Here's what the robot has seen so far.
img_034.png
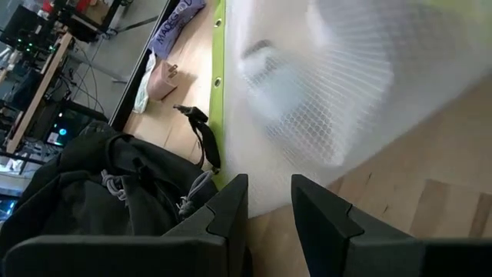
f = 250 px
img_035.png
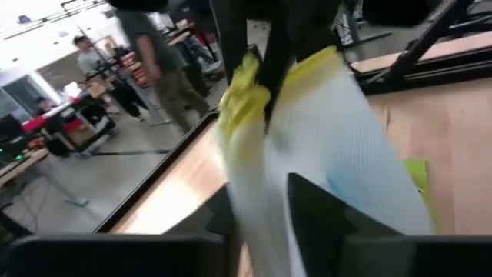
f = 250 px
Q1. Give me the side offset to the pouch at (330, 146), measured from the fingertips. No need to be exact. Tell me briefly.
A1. 35 millimetres to the right or so.

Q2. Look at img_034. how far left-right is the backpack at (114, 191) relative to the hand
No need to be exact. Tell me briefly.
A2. Probably 152 millimetres to the left.

